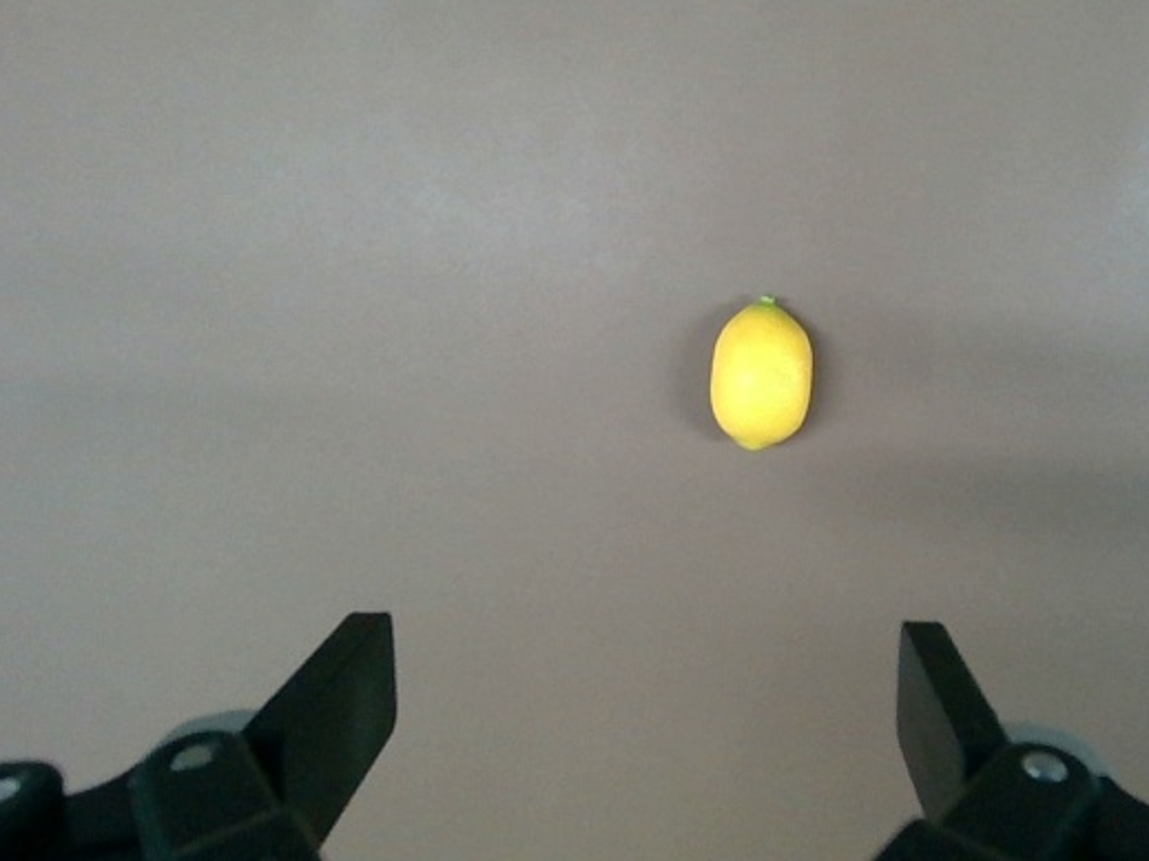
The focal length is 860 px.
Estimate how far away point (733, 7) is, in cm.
54.0
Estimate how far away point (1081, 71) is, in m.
0.53
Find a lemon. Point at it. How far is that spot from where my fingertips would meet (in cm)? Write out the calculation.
Where the fingertips would meet: at (648, 663), depth ≈ 16.4 cm
Lemon: at (762, 368), depth ≈ 50.1 cm
Forward = object depth - fingertip depth = 50.1 - 16.4 = 33.7 cm
Right of the fingertips ≈ 4.6 cm
Down from the fingertips ≈ -4.5 cm
Straight-line distance = sqrt(forward^2 + right^2 + down^2) = sqrt(33.7^2 + 4.6^2 + (-4.5)^2) = 34.3 cm
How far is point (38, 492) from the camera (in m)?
0.60
